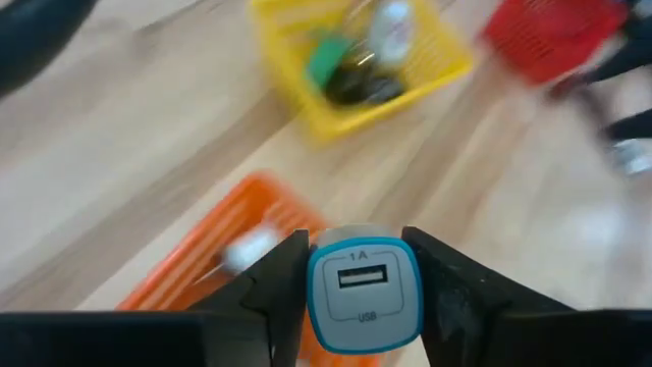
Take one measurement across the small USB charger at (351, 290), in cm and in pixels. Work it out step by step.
Physical size ≈ 2.9 cm
Endpoints: (308, 290), (422, 290)
Size in pixels = 422 − 308 = 114 px
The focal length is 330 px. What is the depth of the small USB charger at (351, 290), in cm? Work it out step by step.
Depth = focal length × physical size ÷ size in pixels = 330 × 2.9 ÷ 114 = 8.4 cm
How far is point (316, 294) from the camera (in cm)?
8.2
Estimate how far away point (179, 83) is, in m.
0.246
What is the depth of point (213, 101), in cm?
25.0
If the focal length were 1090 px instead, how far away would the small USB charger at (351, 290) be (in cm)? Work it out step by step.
Depth = focal length × physical size ÷ size in pixels = 1090 × 2.9 ÷ 114 = 27.7 cm
